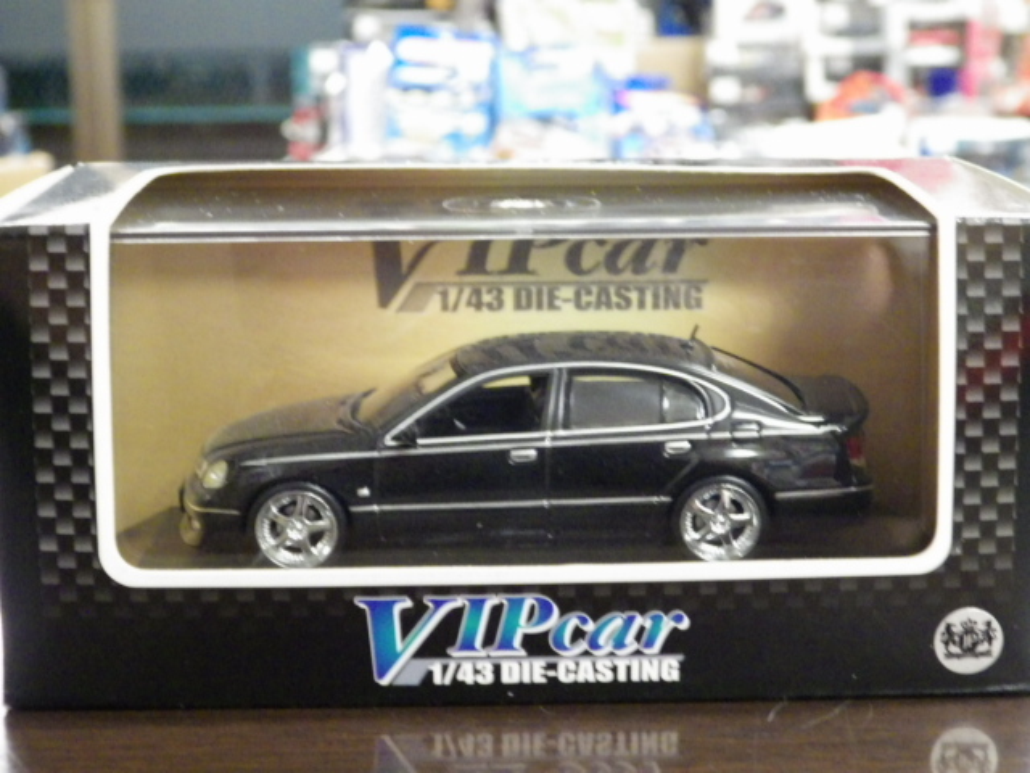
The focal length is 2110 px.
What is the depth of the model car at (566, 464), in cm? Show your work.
Endpoints: (181, 485), (867, 472)
Physical size ≈ 11.1 cm
Apparent size = √((867 − 181)² + (485 − 472)²) = 686 px
Depth = focal length × physical size ÷ apparent size = 2110 × 11.1 ÷ 686 = 34.1 cm
